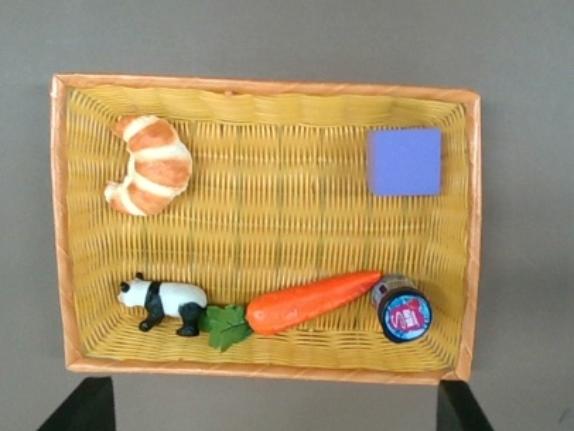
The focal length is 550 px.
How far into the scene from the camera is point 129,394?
61.1 centimetres

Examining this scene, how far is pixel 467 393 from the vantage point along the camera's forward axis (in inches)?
5.47

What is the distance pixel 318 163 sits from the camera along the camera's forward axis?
565 mm

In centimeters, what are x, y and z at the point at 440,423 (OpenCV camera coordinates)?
(4.2, 5.6, 14.7)

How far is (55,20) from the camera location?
0.56 metres

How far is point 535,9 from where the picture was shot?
0.54m

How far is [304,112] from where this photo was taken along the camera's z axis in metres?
0.53

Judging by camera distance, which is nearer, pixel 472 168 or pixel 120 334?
pixel 472 168

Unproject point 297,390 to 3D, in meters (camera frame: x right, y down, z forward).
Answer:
(0.012, 0.192, 0.605)

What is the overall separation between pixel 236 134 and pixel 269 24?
0.382 ft

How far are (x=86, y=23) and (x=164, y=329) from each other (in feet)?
1.07

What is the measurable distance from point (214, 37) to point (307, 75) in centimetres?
10.2

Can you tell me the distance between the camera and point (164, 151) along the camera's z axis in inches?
20.54

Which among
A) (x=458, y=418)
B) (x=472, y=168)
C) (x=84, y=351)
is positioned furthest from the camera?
(x=84, y=351)

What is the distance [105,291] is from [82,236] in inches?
2.59

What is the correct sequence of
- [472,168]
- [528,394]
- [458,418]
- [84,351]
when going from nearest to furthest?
1. [458,418]
2. [472,168]
3. [84,351]
4. [528,394]

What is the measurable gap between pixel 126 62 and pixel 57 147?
0.12 metres

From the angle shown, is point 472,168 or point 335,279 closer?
point 472,168

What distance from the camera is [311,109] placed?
526 mm

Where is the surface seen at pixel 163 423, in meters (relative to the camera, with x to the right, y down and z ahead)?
(-0.136, 0.230, 0.615)

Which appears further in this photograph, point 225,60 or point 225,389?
point 225,389

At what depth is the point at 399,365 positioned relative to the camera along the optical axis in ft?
1.77

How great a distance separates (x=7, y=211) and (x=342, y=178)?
355 millimetres
